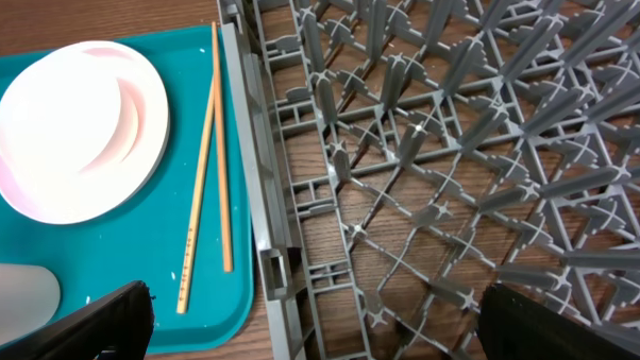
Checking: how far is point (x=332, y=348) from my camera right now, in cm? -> About 27.9 cm
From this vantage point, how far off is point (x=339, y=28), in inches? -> About 12.1 in
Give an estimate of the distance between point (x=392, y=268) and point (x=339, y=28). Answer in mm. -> About 214 mm
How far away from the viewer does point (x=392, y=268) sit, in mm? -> About 284 mm
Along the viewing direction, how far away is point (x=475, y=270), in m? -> About 0.279 m
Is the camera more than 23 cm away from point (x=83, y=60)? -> Yes
